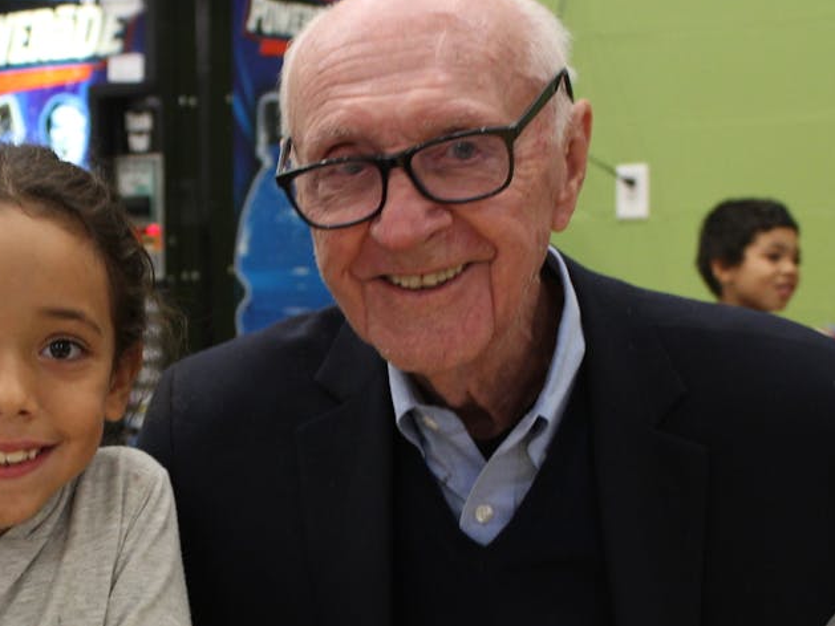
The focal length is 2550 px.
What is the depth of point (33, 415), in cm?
129.6
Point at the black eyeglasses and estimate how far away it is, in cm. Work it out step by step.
Location: (421, 163)
Edge pixels: (292, 204), (572, 96)
Apparent size = √((572 - 292)² + (204 - 96)²) = 300 px
Actual size ≈ 16.1 cm
Distance from the camera = focal length · actual size / apparent size = 2550 · 16.1 / 300 = 136.8 cm
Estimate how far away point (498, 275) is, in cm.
138.3
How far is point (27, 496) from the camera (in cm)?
130.9
